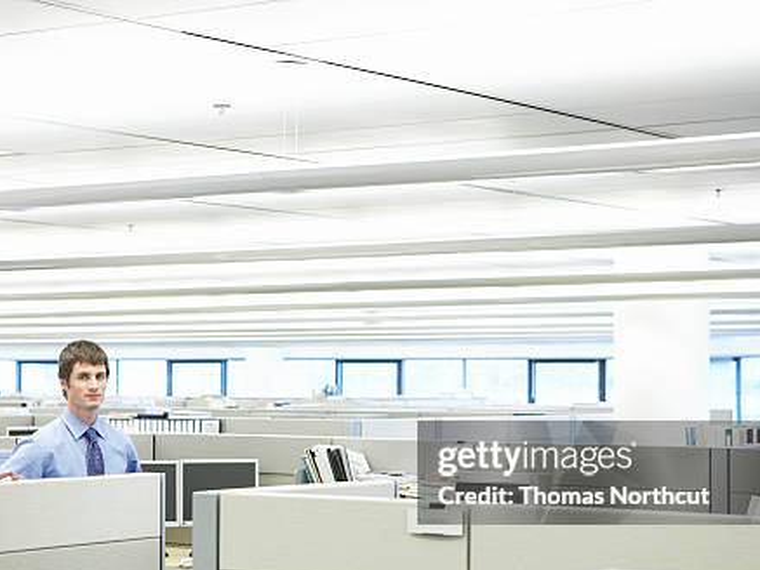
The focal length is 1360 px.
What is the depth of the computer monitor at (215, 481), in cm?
586.3
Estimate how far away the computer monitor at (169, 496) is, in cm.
567.6
